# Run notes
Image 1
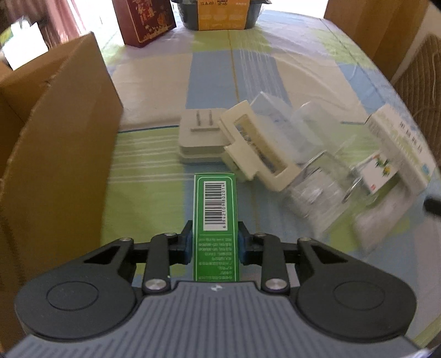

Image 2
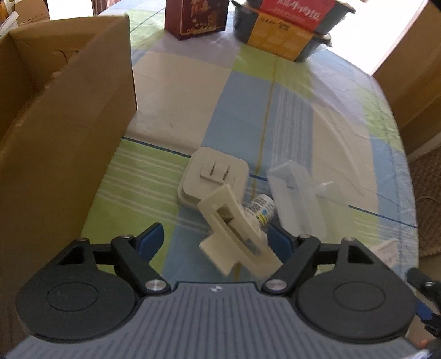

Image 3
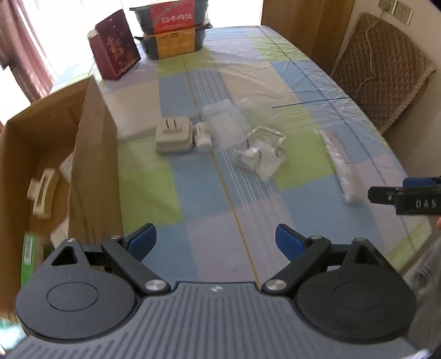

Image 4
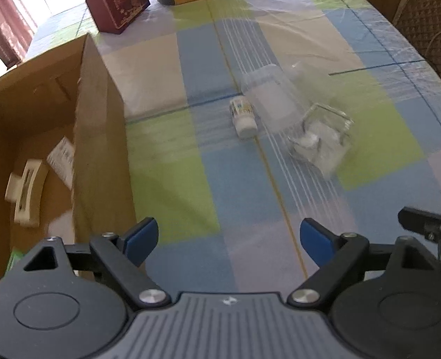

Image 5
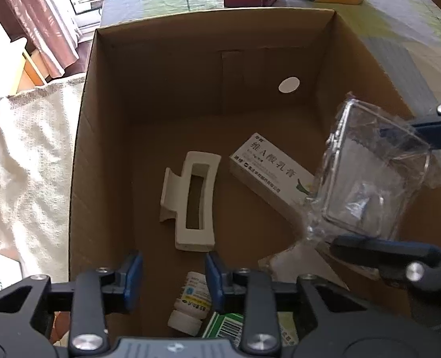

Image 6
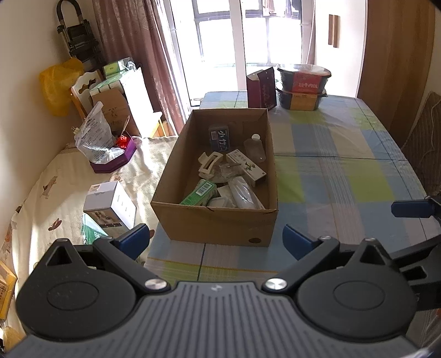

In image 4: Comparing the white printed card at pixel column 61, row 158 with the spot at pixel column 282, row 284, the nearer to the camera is the spot at pixel column 282, row 284.
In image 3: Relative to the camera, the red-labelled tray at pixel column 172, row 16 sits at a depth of 366 mm.
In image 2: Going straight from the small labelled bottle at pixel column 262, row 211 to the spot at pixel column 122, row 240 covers 133 mm.
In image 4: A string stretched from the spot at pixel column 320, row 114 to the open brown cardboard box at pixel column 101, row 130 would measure 245 mm.
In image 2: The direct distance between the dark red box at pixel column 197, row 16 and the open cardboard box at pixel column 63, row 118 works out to 304 mm.
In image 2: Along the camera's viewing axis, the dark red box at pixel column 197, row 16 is 277 mm out.
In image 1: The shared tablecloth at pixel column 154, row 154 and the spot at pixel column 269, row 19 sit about 467 mm from each other.
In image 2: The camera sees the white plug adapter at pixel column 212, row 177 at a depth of 189 mm.
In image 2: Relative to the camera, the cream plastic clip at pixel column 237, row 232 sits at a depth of 164 mm.
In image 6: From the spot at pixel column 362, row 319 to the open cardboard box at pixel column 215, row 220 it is 310 mm.
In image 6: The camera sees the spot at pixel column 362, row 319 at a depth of 35 mm.
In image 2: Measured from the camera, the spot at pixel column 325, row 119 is 297 mm away.
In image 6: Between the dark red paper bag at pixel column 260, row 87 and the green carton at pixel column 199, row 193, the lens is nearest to the green carton.
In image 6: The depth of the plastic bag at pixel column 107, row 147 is 1111 mm.
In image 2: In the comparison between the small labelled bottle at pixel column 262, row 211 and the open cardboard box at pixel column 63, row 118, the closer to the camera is the open cardboard box.
